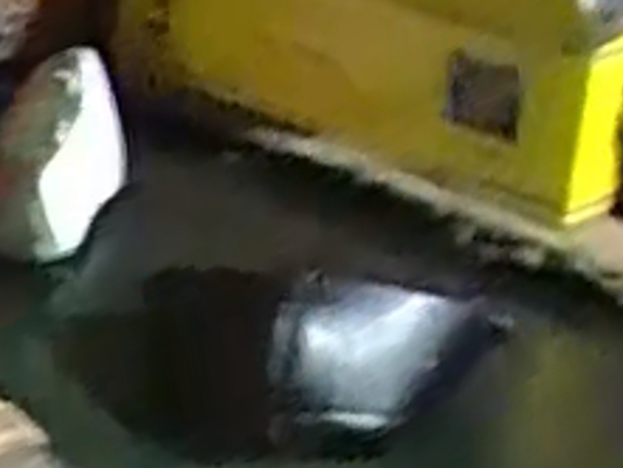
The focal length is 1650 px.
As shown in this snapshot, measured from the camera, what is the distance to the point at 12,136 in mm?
1076

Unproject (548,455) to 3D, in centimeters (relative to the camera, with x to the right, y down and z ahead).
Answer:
(15.4, 14.4, 108.9)

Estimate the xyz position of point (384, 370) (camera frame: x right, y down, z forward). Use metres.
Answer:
(0.038, 0.071, 0.867)

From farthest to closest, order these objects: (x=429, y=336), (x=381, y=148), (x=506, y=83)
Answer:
(x=381, y=148) → (x=506, y=83) → (x=429, y=336)

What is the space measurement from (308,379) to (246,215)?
402 millimetres

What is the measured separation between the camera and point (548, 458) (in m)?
1.093

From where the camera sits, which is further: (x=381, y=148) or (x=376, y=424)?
(x=381, y=148)

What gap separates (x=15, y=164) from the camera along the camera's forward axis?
1.033 meters

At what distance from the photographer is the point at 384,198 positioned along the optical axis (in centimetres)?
115.1

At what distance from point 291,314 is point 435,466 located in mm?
347

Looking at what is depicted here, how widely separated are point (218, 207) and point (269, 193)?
60 mm

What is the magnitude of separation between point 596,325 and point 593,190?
0.110 metres

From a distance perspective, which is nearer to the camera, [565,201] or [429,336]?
[429,336]

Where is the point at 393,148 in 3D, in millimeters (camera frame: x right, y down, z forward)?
(59, -62, 1199)

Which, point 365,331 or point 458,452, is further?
point 458,452

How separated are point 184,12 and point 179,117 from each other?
8.3 cm

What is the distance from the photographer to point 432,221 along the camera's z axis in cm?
111.9

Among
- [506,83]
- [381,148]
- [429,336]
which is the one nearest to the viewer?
[429,336]

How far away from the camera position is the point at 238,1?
125.7 centimetres

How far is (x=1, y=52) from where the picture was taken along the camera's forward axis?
130.5cm

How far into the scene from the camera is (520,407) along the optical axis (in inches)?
43.65

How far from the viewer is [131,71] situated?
1.346 m

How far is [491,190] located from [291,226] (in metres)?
0.172
